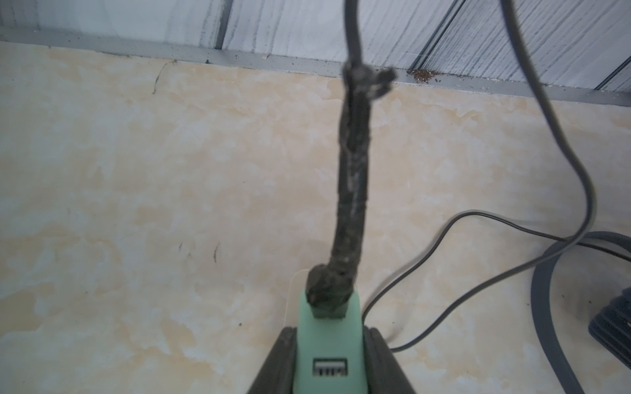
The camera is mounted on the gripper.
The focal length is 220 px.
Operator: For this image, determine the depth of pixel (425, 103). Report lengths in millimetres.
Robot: 231
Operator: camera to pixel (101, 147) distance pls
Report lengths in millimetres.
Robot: 188
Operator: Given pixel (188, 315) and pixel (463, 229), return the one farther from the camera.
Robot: pixel (463, 229)
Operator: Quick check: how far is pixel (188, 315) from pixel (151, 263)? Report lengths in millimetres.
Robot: 46
